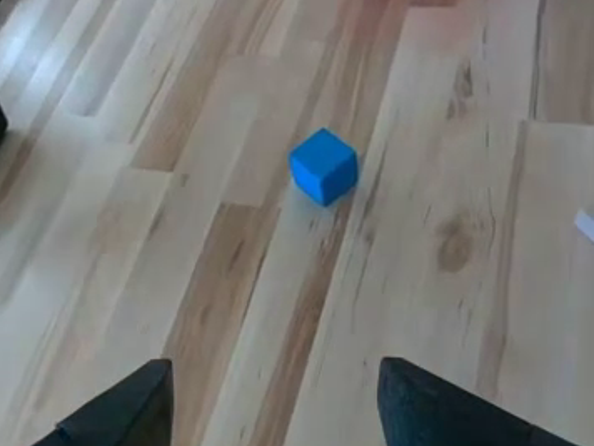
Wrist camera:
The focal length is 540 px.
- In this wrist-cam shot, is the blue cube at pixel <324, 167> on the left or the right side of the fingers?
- Right
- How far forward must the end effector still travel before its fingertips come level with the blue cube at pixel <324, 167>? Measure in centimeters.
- 23.7 cm
